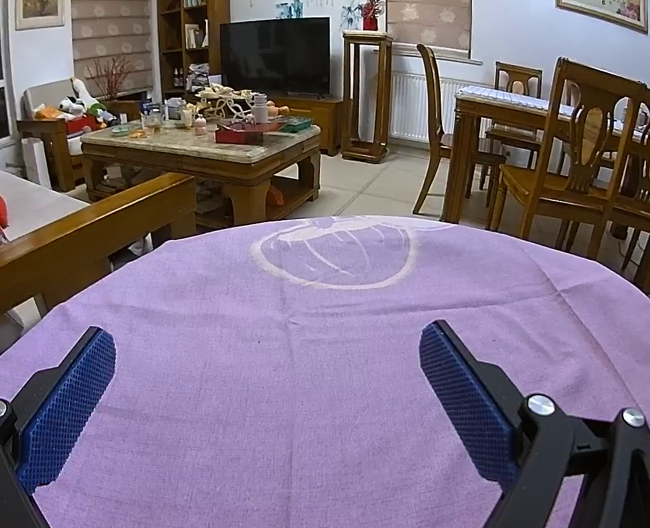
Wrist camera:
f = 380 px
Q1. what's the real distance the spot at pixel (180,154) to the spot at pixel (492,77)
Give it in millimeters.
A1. 2775 millimeters.

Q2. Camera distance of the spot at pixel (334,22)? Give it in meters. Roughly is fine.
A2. 3.18 meters.

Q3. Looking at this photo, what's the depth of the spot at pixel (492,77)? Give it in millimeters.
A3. 2913 millimeters.

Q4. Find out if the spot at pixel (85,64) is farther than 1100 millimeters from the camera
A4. Yes.

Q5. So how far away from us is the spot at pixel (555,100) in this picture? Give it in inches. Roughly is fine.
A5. 45 inches.

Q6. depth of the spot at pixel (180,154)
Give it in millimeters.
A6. 1736 millimeters.

